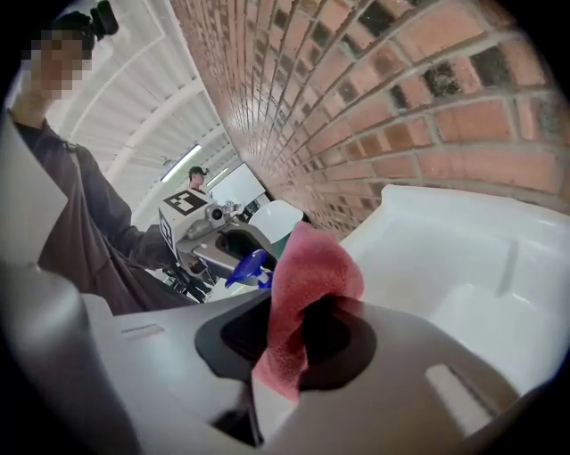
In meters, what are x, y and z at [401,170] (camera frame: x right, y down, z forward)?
(0.245, -0.118, 0.216)

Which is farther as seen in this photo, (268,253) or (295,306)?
(268,253)

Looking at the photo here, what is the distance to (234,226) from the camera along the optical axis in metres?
0.210

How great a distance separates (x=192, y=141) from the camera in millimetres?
2626

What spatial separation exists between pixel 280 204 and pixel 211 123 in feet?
9.264

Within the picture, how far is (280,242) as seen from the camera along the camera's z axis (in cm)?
129.6

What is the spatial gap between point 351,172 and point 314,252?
1.274ft

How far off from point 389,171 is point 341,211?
388mm

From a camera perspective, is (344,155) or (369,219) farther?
(344,155)

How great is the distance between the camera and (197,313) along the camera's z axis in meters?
0.055

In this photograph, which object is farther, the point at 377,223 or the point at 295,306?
the point at 377,223

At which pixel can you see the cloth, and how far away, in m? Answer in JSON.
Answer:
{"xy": [307, 267], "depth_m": 0.081}

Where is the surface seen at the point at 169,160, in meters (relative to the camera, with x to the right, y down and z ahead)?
(-2.366, -1.345, 2.072)

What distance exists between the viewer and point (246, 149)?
1.764m

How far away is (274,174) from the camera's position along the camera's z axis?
1387mm

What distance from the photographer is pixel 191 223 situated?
171 mm

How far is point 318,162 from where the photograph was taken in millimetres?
501

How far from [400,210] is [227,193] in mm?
3601
